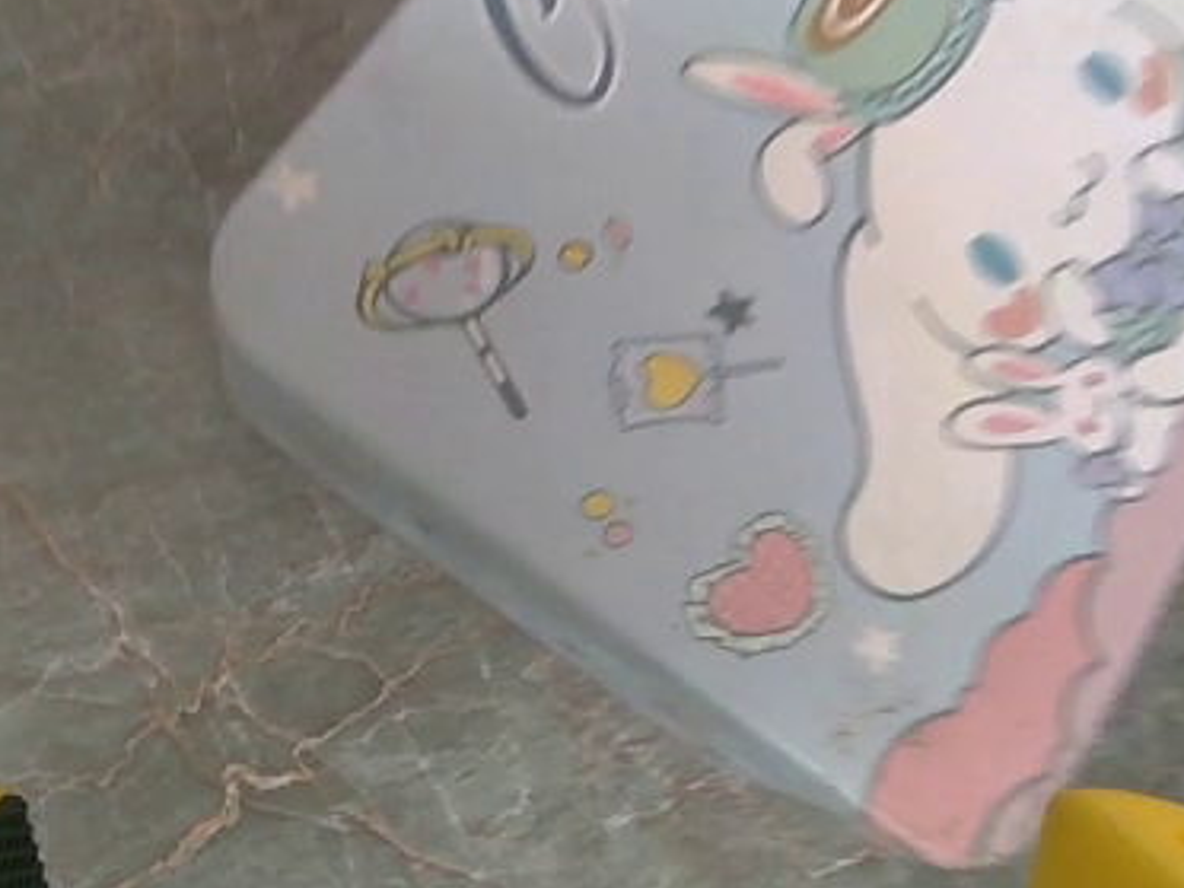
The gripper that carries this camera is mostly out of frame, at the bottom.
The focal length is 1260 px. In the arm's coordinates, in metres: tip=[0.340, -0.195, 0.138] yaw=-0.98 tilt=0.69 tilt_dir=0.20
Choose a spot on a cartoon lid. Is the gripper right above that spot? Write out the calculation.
Cartoon lid: at (886, 224)
Going straight down, the gripper lands at: (326, 719)
Offset right in the image ~ 0.064 m
Offset up in the image ~ 0.068 m
Image right, in the arm's axes = (cos(yaw), sin(yaw)) = (cos(-0.98), sin(-0.98)) = (0.557, -0.830)
Image up, in the arm's axes = (-sin(yaw), cos(yaw)) = (0.830, 0.557)
Move = offset right * image right + offset up * image up = 0.064 * (0.557, -0.830) + 0.068 * (0.830, 0.557) = (0.092, -0.015) m
New position = tip + move = (0.340, -0.195) + (0.092, -0.015) = (0.432, -0.210) m
Distance to move = sqrt(0.092**2 + (-0.015)**2) = 0.093 m
Lined up (within 0.02 m)? 0.093 >= 0.02, so no
